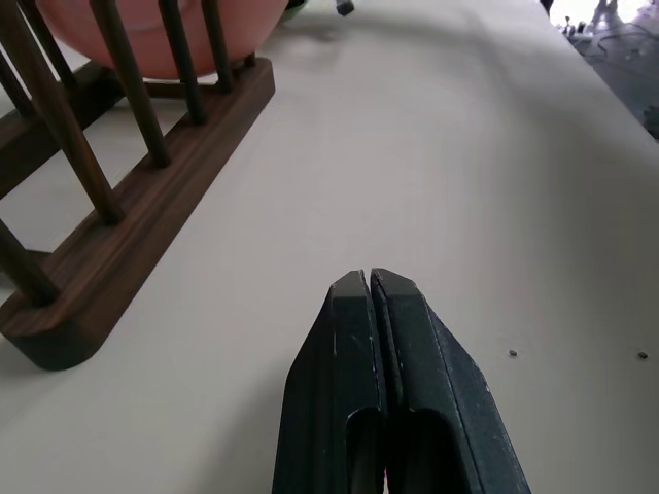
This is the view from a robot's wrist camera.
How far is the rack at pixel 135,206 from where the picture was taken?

That's 15.7 cm.

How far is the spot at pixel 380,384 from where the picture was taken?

That's 6.3 cm.

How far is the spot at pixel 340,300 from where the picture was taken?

That's 7.8 cm.

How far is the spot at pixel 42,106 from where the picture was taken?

That's 11.9 cm.

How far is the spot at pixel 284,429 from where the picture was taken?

That's 6.0 cm.

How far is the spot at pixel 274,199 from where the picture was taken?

That's 18.6 cm.

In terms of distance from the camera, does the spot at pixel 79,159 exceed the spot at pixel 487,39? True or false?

False

